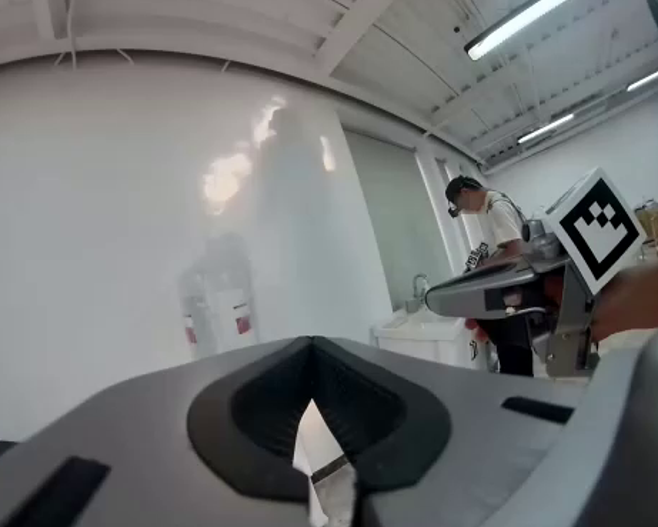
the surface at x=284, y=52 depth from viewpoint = 1.23 m.
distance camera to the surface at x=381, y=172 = 2.11 m.
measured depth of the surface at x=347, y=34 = 1.12 m.
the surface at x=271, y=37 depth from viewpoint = 1.09 m.
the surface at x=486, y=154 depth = 3.87 m.
